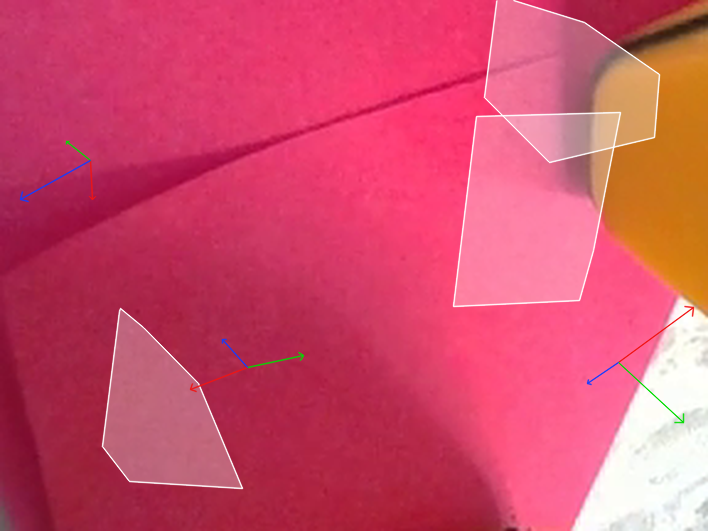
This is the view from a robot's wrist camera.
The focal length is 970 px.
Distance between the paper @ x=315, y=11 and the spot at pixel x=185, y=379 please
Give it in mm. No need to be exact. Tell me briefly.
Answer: 29 mm or so.
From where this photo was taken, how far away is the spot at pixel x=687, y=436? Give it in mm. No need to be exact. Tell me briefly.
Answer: Approximately 107 mm.
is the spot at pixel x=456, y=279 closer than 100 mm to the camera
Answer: Yes
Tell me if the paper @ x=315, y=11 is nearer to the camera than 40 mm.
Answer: No
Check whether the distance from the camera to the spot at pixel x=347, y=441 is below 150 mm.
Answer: Yes
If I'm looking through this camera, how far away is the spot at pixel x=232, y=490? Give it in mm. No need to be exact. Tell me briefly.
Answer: Around 76 mm.
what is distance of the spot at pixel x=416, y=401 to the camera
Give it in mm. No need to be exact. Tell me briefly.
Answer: Roughly 84 mm.
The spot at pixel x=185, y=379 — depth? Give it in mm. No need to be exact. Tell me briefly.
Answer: It's about 73 mm away.
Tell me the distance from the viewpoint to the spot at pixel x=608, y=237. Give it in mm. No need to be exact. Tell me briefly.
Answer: Roughly 91 mm.
